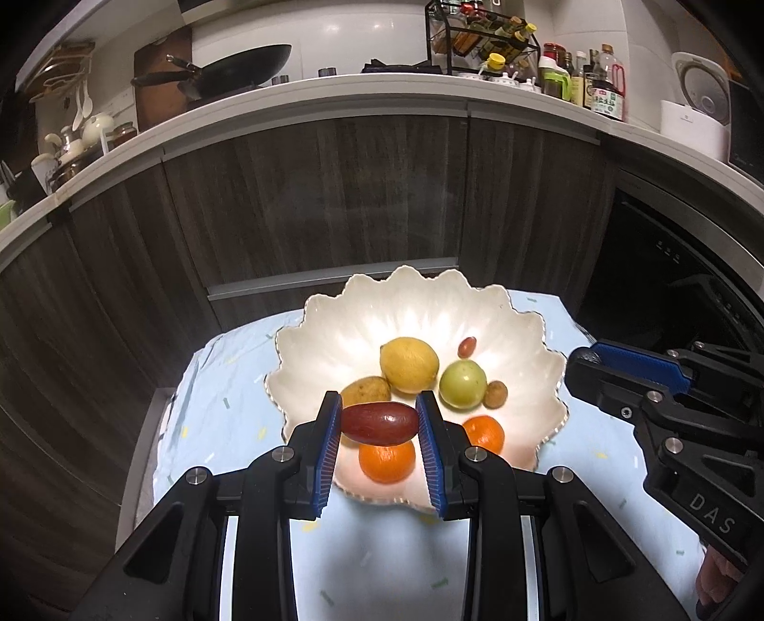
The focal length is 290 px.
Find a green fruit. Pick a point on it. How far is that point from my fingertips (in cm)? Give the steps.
Where the fingertips would meet: at (377, 401), depth ≈ 13.1 cm
Green fruit: at (462, 387), depth ≈ 26.5 cm
Ahead = object depth - fingertip depth = 26.5 - 13.1 = 13.4 cm
Right of the fingertips ≈ 8.0 cm
Down from the fingertips ≈ 2.4 cm
Straight-line distance = √(ahead² + right² + down²) = √(13.4² + 8.0² + 2.4²) = 15.8 cm
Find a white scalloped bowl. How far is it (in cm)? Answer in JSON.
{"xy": [340, 335], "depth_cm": 34.4}
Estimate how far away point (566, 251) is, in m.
0.64
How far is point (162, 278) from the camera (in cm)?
55.4
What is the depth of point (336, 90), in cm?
36.2
